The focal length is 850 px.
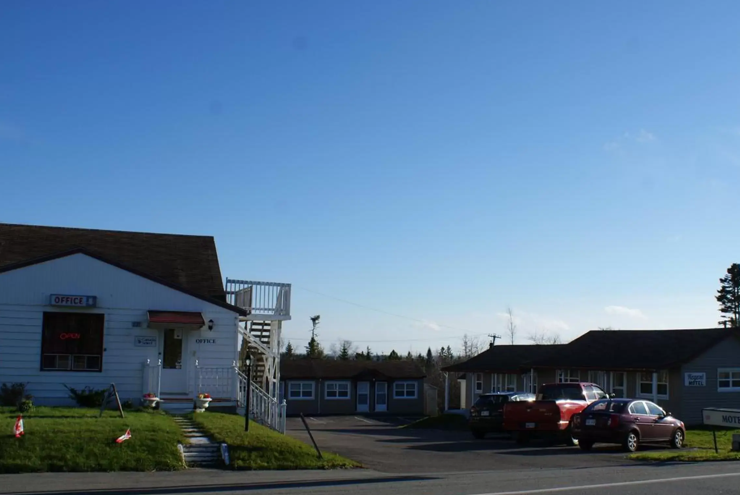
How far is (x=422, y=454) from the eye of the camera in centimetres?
2050

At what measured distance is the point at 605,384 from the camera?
3807 centimetres

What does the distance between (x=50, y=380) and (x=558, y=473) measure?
48.5 ft

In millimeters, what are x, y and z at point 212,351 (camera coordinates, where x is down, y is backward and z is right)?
(3012, -24592, -4548)

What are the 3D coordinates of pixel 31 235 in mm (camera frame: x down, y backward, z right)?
(-377, -28353, -11203)

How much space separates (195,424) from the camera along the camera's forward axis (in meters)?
19.9

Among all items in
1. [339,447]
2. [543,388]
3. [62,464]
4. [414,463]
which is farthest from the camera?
[543,388]

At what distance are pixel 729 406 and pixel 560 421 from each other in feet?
47.7

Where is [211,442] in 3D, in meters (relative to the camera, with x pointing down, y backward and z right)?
(3.96, -17.19, -3.21)

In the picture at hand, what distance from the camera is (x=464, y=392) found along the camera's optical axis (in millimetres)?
52204

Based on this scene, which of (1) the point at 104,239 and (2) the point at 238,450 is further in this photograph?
(1) the point at 104,239

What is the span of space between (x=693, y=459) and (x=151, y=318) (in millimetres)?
14383

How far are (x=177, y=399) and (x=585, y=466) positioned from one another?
11.8 meters

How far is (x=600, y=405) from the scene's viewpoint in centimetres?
2237

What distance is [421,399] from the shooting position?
192 ft

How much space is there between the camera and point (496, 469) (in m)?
16.7

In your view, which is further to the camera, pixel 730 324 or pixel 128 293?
pixel 730 324

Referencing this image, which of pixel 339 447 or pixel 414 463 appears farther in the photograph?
pixel 339 447

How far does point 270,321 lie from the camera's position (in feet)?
90.2

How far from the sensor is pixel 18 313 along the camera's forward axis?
75.8 ft

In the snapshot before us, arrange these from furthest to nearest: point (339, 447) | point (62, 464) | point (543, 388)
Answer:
point (543, 388) > point (339, 447) > point (62, 464)

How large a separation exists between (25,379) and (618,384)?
25.1 metres

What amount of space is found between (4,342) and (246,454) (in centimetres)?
996
